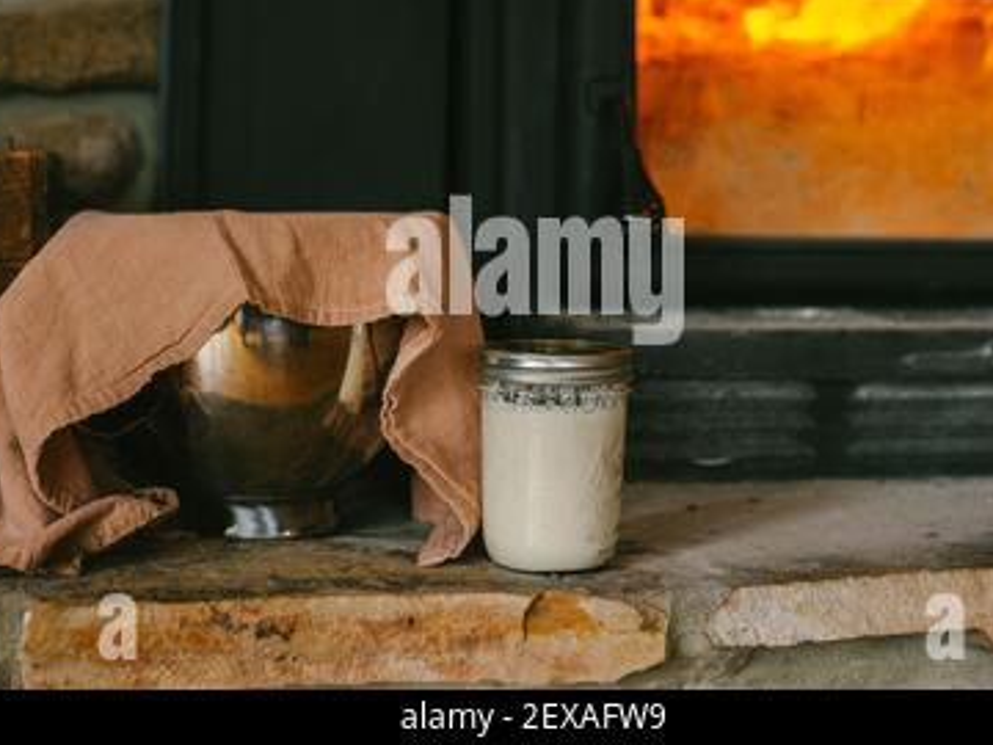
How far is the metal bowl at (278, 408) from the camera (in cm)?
108.5
